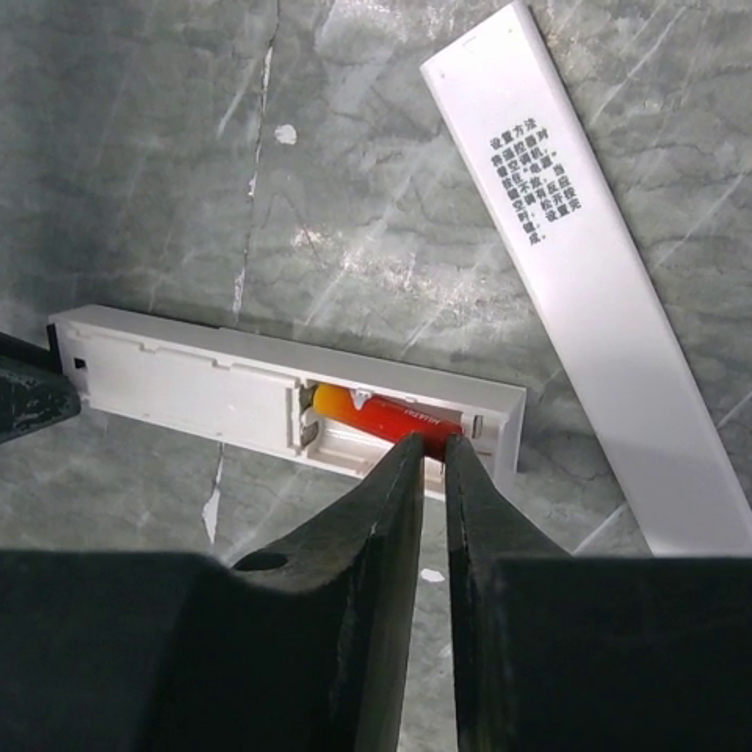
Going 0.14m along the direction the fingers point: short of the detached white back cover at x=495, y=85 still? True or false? False
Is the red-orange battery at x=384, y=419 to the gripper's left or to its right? Left for the red-orange battery at x=384, y=419.
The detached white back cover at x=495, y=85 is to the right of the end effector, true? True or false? True
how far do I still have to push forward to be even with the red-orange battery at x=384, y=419 About 1.0cm.
